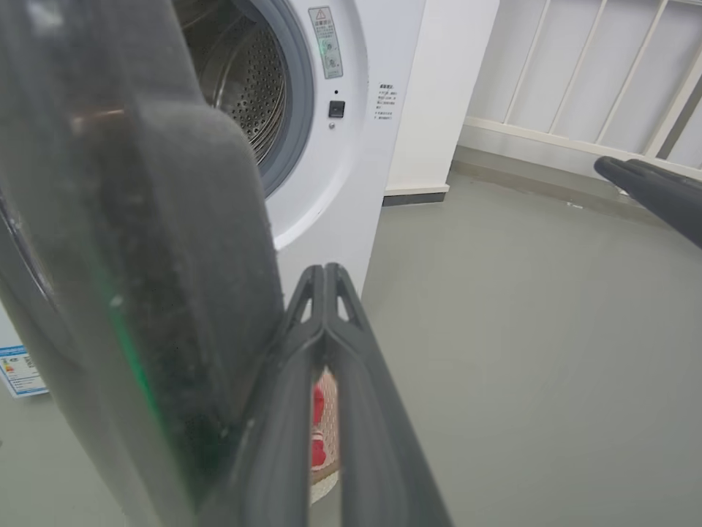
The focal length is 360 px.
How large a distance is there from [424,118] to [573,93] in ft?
3.096

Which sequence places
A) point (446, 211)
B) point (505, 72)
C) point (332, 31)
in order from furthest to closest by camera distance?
point (505, 72) → point (446, 211) → point (332, 31)

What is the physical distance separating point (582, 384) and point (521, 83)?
4.886 feet

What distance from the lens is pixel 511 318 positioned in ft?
3.121

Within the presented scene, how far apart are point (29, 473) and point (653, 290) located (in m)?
1.599

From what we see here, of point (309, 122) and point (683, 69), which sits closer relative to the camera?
point (309, 122)

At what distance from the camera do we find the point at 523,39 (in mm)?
1626

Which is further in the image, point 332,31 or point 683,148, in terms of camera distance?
point 683,148

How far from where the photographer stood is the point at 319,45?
1.447 feet

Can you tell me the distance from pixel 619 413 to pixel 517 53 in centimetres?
159.5

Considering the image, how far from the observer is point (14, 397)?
22.56 inches

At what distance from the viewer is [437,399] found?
72.0 centimetres

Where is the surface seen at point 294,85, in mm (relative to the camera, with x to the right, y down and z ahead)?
(-74, -232, 457)

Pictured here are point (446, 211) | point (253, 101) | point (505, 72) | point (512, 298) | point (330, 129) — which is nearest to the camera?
point (330, 129)

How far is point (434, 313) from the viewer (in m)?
0.923

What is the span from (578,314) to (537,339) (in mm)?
200

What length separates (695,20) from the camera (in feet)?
4.422

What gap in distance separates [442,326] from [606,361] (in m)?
0.395

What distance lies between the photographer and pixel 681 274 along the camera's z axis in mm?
1266

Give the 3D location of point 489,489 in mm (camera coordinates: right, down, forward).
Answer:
(225, 367, 593)

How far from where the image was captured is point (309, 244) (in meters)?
0.593

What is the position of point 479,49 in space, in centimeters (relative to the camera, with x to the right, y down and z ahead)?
(41.7, -69.6, 115.6)

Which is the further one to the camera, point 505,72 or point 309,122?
point 505,72
